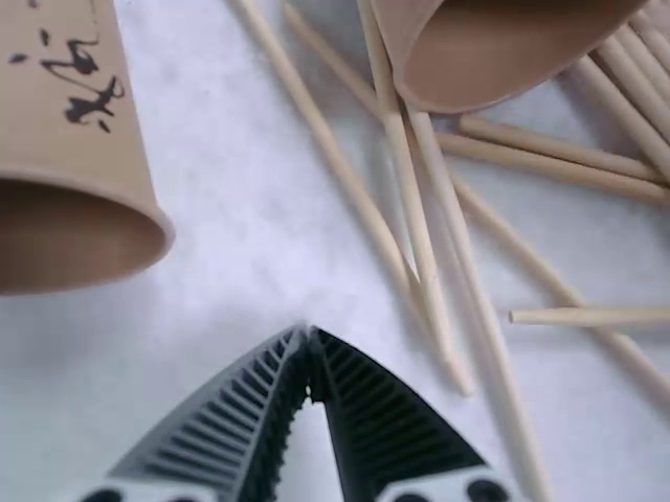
The actual distance between the point at (590, 277) and the point at (126, 415) is close to 0.137 meters.
In camera coordinates, the point at (355, 321) has a depth of 0.136 meters.
Between the point at (406, 420) and the point at (590, 277), the object deeper in the scene is the point at (590, 277).
From the viewpoint of this photo, the point at (644, 173) is 0.136 meters away.
